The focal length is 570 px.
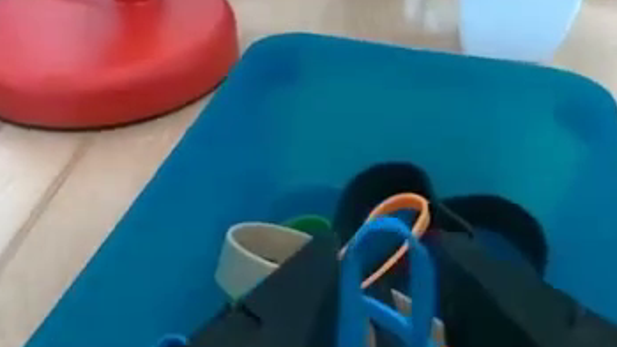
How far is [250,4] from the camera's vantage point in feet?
1.293

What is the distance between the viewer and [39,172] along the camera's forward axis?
0.257 m

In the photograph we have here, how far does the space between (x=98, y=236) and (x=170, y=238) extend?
79mm

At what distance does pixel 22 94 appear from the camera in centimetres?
27.3

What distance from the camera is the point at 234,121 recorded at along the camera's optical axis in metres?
0.196

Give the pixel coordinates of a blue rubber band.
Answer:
(384, 314)

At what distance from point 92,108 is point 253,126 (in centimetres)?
10.3

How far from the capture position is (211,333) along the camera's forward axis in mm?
68

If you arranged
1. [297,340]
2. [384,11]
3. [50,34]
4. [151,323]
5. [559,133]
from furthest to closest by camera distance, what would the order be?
[384,11], [50,34], [559,133], [151,323], [297,340]

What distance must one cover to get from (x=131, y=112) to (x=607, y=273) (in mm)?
217

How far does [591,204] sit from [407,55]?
3.21 inches

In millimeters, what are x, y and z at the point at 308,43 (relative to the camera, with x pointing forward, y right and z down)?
(216, 0, -49)

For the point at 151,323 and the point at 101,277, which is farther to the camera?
the point at 151,323

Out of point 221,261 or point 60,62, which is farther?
point 60,62

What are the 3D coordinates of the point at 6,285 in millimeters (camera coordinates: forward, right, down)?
(209, -108, 40)

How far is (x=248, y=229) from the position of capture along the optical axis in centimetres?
19.5

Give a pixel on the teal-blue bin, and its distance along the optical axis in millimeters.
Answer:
(504, 138), 219 millimeters

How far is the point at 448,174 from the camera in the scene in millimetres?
233

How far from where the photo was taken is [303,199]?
0.244m
